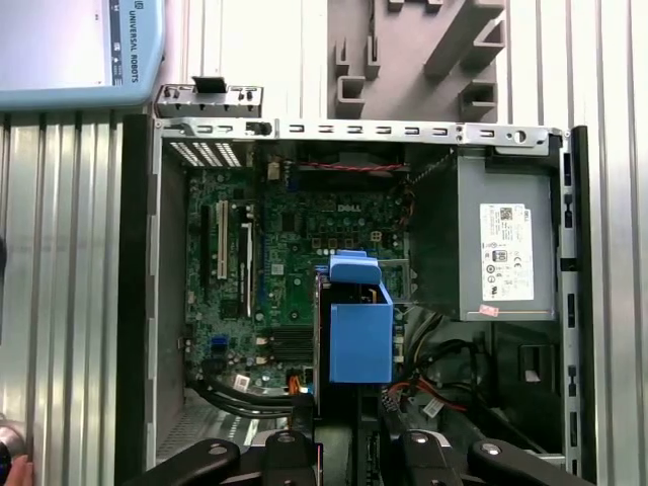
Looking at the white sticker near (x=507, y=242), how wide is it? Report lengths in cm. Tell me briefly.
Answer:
Approximately 4.1 cm.
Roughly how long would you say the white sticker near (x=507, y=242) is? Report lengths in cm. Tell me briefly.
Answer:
around 7.7 cm
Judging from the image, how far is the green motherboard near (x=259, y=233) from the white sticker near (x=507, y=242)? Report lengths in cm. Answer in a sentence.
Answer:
My estimate is 22.8 cm.
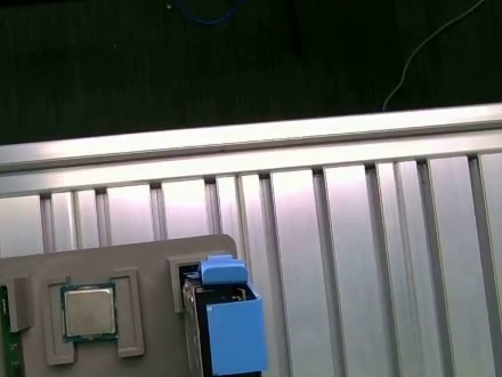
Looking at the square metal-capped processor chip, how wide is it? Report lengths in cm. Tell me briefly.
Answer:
Approximately 3.3 cm.
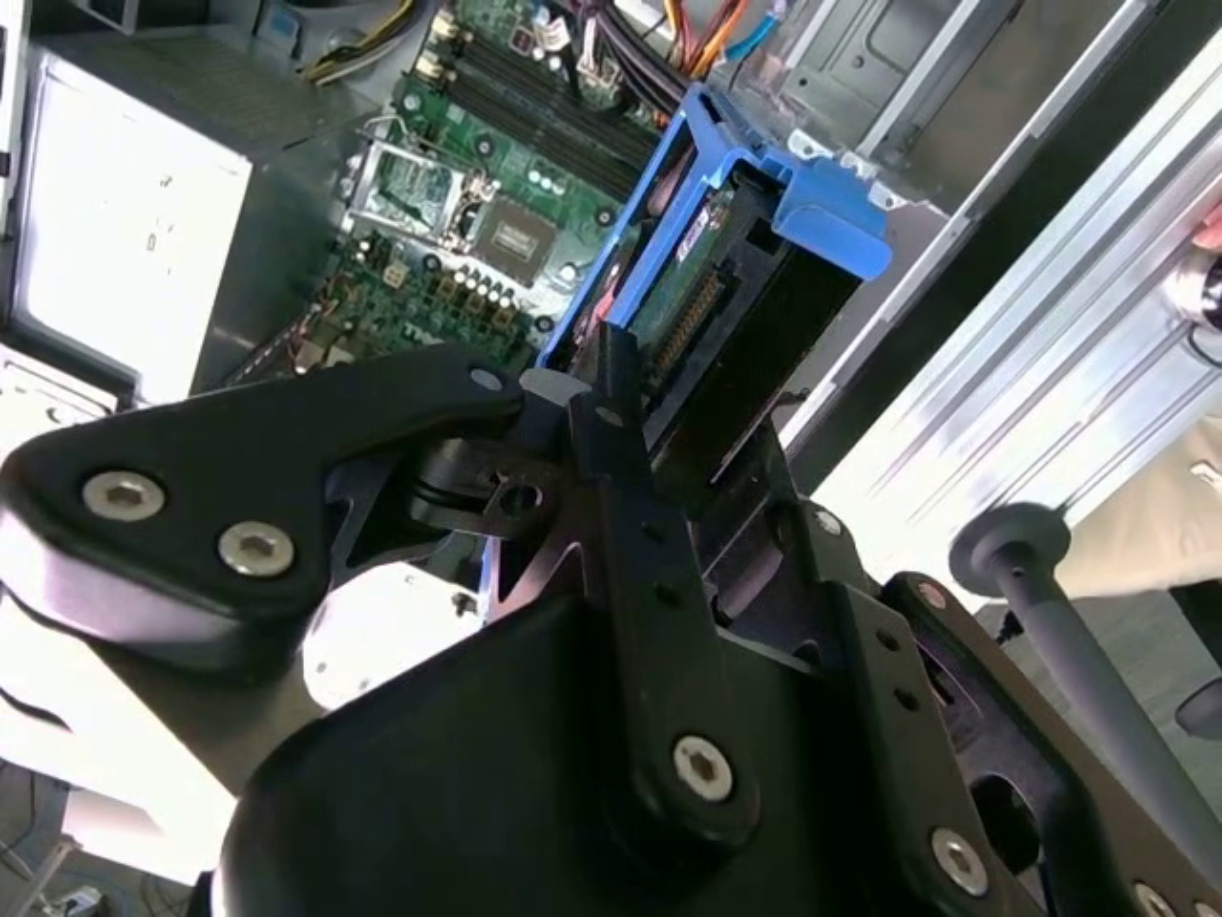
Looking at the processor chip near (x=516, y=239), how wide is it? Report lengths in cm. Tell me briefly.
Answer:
Approximately 4.1 cm.
